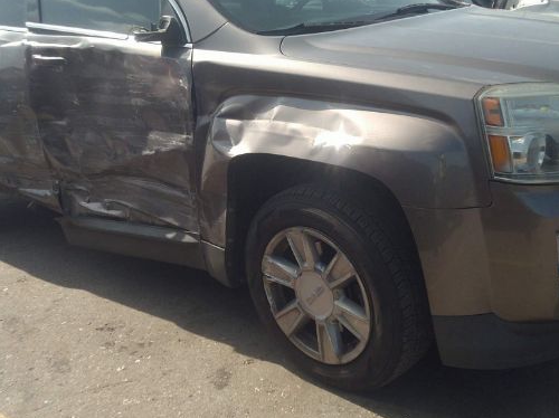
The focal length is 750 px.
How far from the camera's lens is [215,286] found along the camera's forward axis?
4157 millimetres

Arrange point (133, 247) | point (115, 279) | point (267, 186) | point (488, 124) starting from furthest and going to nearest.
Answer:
point (115, 279), point (133, 247), point (267, 186), point (488, 124)

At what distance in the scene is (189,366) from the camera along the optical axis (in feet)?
10.9

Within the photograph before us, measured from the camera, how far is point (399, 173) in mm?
2473

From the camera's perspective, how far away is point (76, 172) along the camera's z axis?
3.81 meters

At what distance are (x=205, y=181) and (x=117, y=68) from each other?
0.73m

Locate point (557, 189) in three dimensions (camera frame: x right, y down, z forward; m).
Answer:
(0.87, -0.06, 2.36)

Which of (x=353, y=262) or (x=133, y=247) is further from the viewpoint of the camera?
(x=133, y=247)

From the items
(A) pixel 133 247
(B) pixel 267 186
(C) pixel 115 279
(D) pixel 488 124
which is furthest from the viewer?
(C) pixel 115 279

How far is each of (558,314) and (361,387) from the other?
0.83m

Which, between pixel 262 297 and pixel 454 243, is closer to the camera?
pixel 454 243

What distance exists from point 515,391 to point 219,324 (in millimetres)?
1434

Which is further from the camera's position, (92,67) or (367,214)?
(92,67)

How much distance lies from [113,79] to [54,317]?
4.40 ft

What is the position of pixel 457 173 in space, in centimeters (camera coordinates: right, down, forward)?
(57, -11, 239)

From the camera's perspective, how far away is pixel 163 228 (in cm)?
350

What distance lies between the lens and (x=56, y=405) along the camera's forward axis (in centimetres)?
313

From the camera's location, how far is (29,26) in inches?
154

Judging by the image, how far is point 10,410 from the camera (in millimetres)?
3113

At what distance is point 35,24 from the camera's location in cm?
388

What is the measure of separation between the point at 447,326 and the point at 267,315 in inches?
33.9

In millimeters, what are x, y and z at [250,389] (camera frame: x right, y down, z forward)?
(-118, 744, 3108)

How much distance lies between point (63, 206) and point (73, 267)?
71 cm
